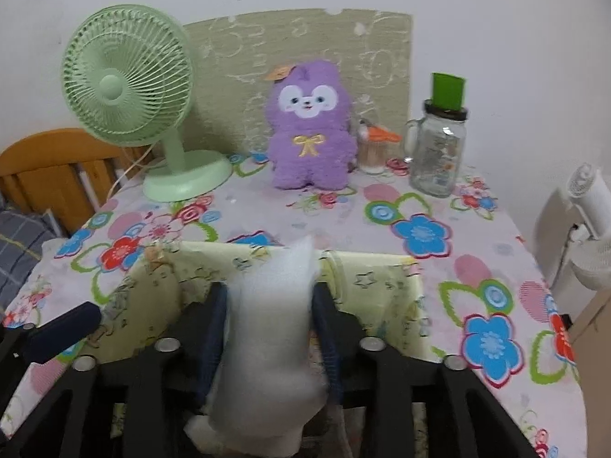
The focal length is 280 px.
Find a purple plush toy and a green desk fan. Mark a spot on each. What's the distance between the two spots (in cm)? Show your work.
Purple plush toy: at (312, 148), depth ≈ 40.1 cm
Green desk fan: at (128, 71), depth ≈ 28.8 cm
Difference in the image plane ≈ 25.2 cm
Depth difference = 40.1 − 28.8 = 11.3 cm
Distance = √(difference in the image plane² + depth difference²) = √(25.2² + 11.3²) = 27.6 cm
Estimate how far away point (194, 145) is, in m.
0.59
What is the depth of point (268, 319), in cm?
9.0
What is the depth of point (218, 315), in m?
0.10
